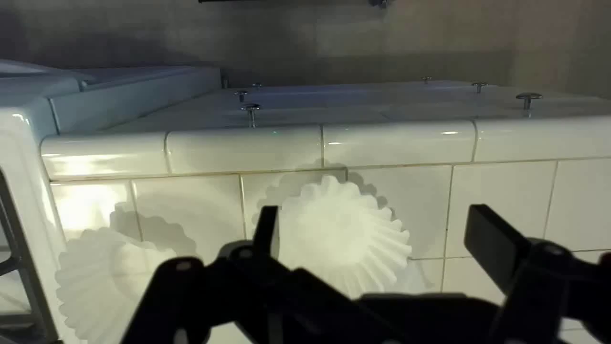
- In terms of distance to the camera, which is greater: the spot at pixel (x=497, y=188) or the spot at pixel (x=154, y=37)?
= spot at pixel (x=154, y=37)
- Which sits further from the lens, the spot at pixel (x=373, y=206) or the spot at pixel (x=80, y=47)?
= spot at pixel (x=80, y=47)
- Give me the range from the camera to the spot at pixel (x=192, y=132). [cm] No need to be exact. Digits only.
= 36
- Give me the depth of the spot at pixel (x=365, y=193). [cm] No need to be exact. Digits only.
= 37
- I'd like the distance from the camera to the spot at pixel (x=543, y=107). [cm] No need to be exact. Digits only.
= 42
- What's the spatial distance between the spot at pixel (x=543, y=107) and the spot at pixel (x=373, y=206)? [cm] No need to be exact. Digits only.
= 25
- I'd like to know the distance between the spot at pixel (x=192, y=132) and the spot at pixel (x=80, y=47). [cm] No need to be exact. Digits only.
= 109
